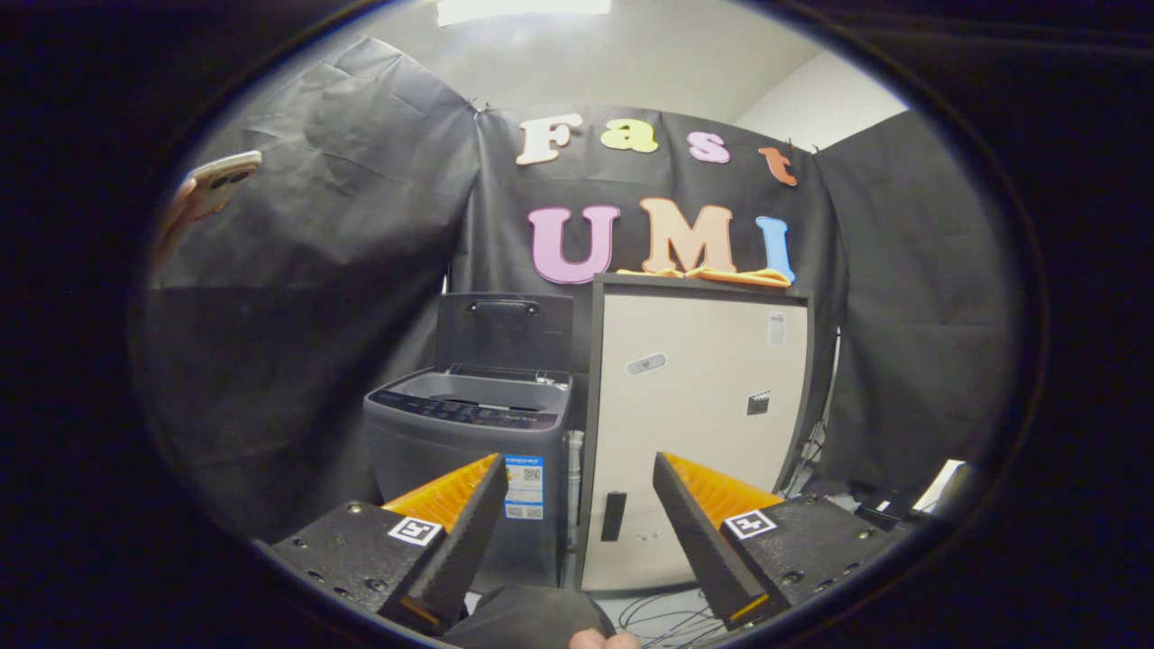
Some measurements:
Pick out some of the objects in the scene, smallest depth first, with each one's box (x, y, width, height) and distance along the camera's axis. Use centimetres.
white cabinet: [578, 276, 233, 314]; 38.7 cm
orange cloth: [617, 267, 175, 21]; 38.8 cm
blue letter I: [756, 216, 39, 66]; 86.3 cm
purple letter U: [527, 206, 93, 78]; 92.2 cm

